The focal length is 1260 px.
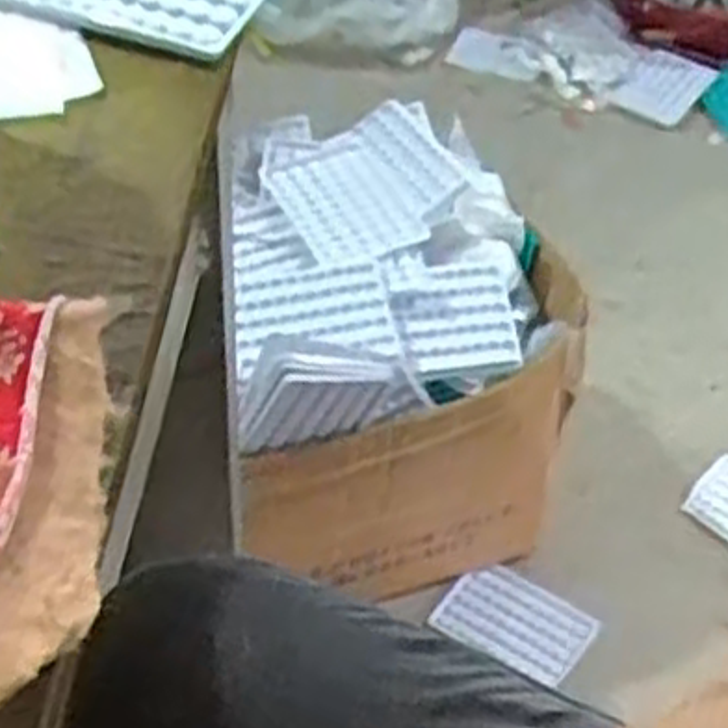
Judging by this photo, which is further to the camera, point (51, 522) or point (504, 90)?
point (504, 90)

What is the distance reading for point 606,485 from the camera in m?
1.26

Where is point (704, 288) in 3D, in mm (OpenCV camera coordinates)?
(381, -84, 1458)

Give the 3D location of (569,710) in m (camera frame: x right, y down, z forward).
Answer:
(0.068, 0.115, 0.419)

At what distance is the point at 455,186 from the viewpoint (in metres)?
1.01

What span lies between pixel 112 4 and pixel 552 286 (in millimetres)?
595

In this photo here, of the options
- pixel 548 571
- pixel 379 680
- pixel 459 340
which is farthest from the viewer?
pixel 548 571

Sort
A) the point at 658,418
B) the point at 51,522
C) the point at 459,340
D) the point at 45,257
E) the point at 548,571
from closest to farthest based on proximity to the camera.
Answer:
the point at 51,522 < the point at 45,257 < the point at 459,340 < the point at 548,571 < the point at 658,418

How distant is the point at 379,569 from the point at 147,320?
0.74m

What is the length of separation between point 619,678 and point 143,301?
32.36 inches

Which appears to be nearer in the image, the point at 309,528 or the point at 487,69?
the point at 309,528

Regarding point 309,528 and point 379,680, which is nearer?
point 379,680

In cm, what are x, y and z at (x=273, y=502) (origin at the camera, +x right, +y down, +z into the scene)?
(-7.2, 11.1, 100.6)

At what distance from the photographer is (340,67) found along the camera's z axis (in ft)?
5.94

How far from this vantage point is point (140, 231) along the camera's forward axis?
0.46m

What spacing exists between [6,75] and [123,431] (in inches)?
7.97

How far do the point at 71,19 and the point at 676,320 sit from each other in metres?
1.01

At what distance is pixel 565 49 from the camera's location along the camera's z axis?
5.862ft

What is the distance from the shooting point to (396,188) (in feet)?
3.34

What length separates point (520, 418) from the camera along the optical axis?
1.00 metres

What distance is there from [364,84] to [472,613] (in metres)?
0.93

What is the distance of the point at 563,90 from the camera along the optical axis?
1708mm

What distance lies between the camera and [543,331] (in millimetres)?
997
